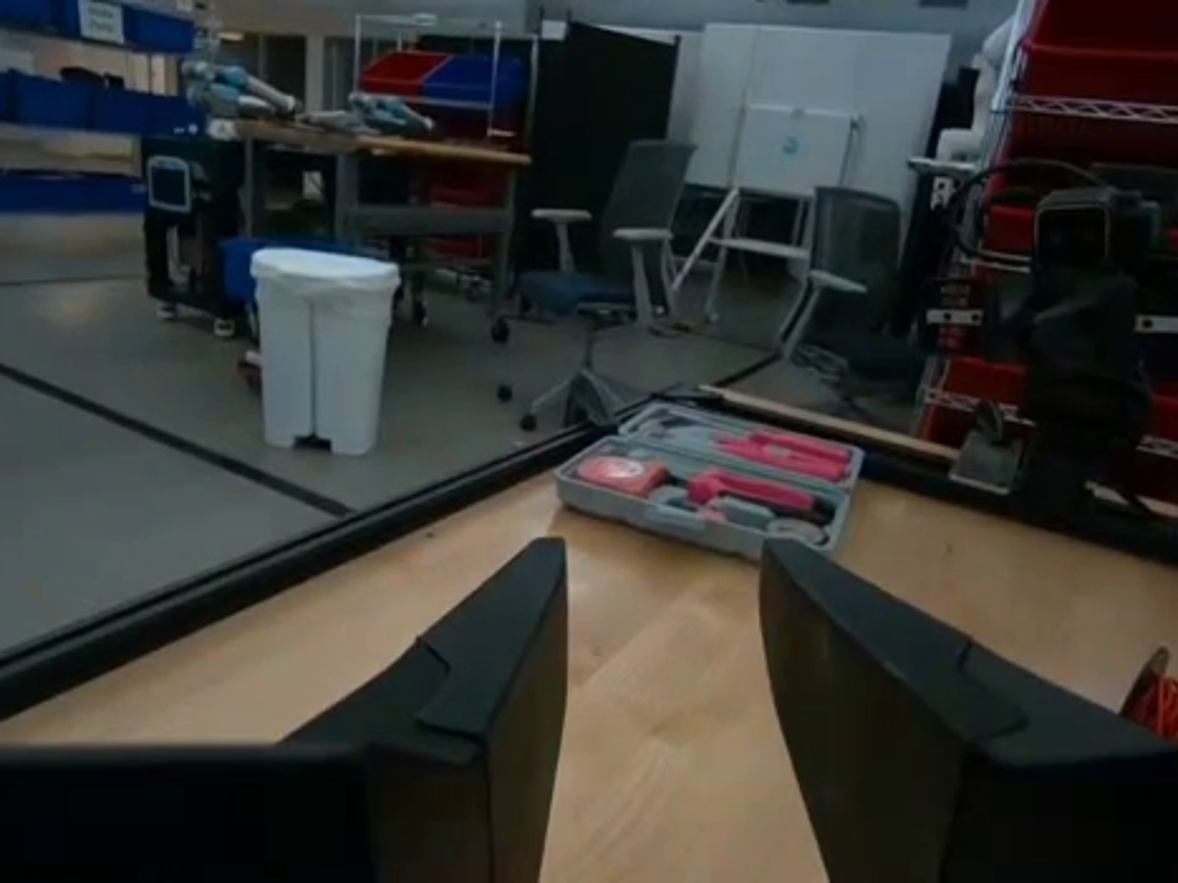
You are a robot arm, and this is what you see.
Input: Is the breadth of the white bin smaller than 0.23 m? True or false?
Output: False
